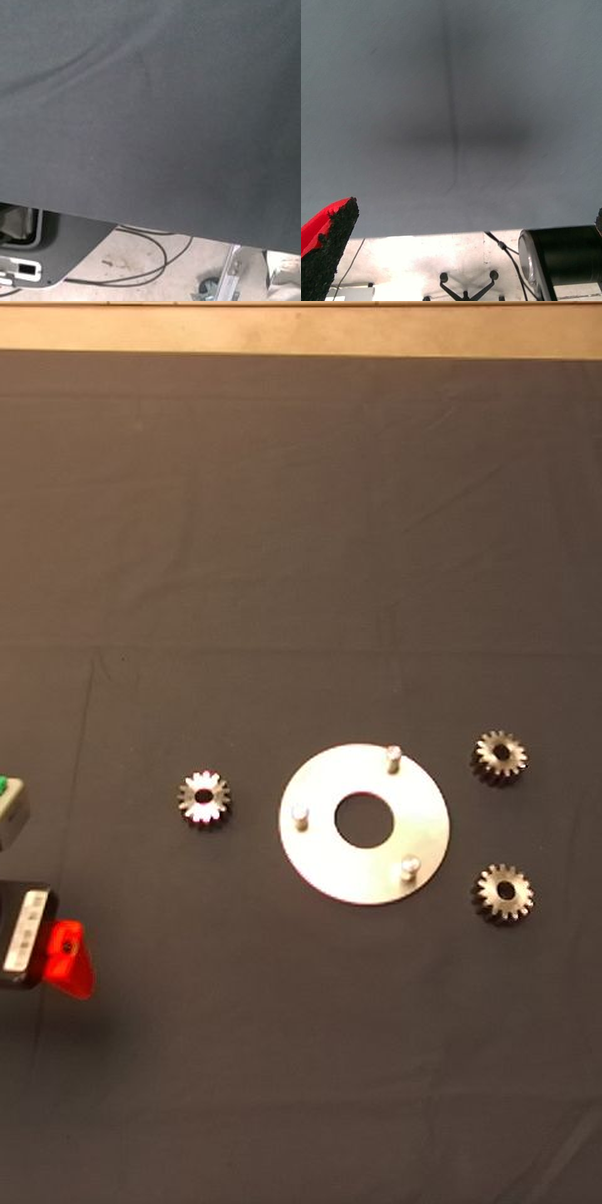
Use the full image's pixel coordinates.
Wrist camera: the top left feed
please estimate depth for the spot at 236,76
8.5 inches.
what depth is the spot at 147,190 at
9.7 inches.
So how far is the spot at 139,47 from the spot at 131,97?
0.9 inches.
How far does the spot at 131,97 lie from the point of view of this shot?
8.8 inches.
How far from the camera would you say the spot at 139,47 is?
8.3 inches.
need distance the spot at 147,190 to the spot at 236,76
2.9 inches.
